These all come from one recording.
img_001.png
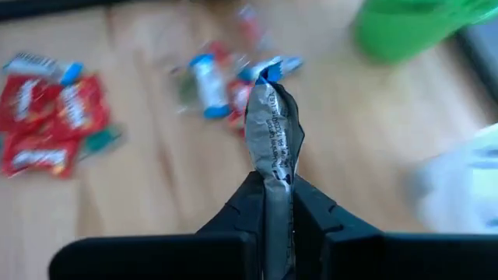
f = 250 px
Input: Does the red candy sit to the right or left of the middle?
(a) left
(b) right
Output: a
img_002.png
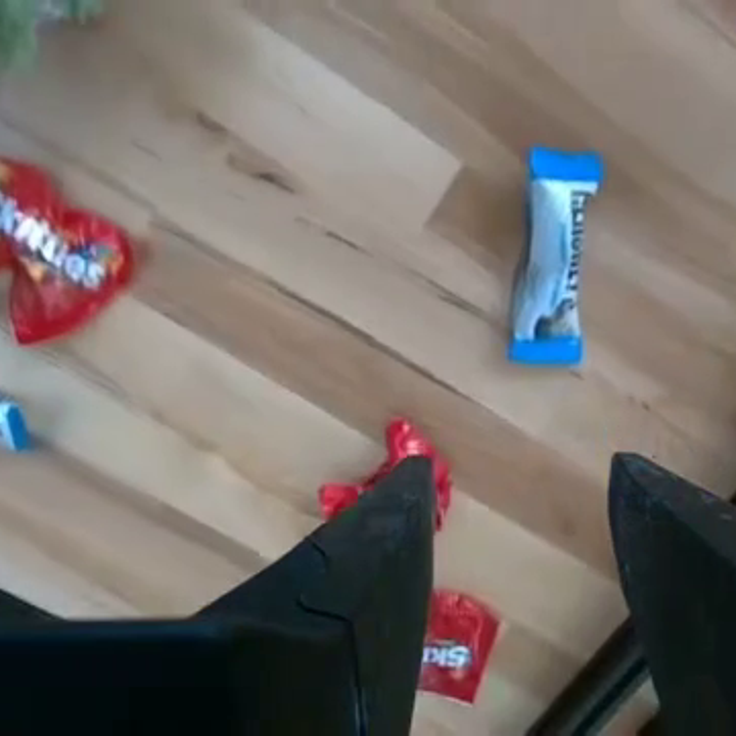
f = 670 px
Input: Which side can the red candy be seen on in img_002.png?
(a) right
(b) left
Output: b
